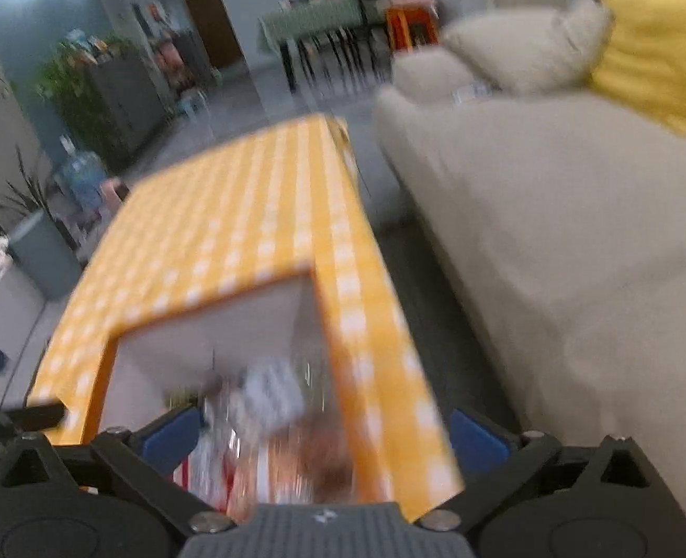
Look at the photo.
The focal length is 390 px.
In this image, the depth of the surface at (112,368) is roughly 31 cm.
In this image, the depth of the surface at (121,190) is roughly 179 cm.
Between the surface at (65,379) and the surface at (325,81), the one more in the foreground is the surface at (65,379).
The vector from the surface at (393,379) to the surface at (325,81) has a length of 327 cm.
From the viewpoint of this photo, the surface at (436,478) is 27 cm away.
